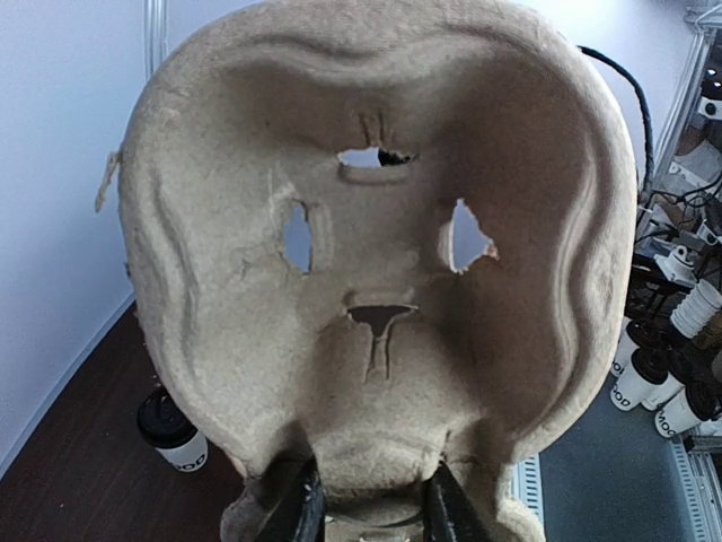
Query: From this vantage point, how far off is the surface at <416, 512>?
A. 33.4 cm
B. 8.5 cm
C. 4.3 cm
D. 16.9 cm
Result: B.
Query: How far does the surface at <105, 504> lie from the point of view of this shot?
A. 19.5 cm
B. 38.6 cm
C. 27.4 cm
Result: B.
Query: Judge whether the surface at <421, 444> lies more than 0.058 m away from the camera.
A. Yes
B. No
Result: A.
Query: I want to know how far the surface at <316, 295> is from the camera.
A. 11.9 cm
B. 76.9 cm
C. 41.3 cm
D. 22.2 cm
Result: A.
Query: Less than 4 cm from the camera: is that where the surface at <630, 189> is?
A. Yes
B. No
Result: B.
